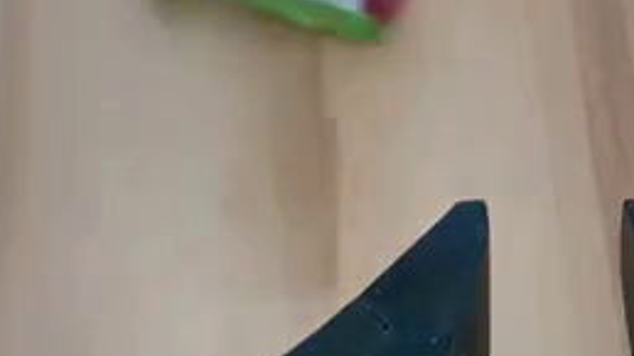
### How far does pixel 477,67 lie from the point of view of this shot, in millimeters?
Its depth is about 349mm.

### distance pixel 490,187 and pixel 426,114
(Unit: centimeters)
Approximately 4.3cm.

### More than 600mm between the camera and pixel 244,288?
No.

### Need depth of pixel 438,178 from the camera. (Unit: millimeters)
Maybe 337mm.

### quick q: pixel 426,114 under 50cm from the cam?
Yes.

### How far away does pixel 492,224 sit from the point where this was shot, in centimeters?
Its depth is about 32.9cm.

